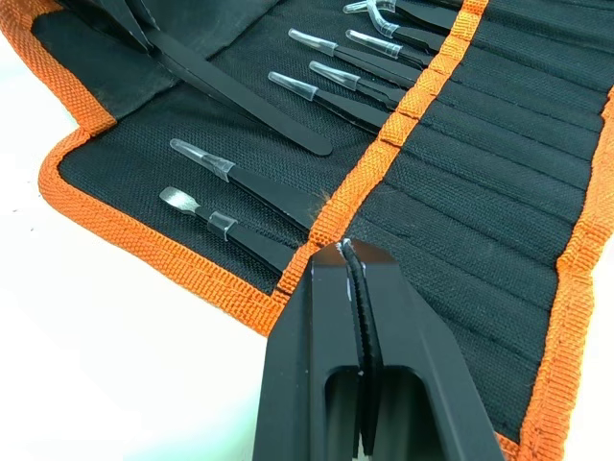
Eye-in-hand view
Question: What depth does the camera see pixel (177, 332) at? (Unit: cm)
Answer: ~9.9 centimetres

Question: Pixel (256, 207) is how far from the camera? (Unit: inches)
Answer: ~4.7 inches

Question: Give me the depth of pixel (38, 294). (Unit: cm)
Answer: ~10.3 centimetres

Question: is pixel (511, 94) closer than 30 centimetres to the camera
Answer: yes

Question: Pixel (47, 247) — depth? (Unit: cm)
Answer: ~11.0 centimetres

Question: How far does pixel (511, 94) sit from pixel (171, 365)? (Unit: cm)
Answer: ~15.0 centimetres

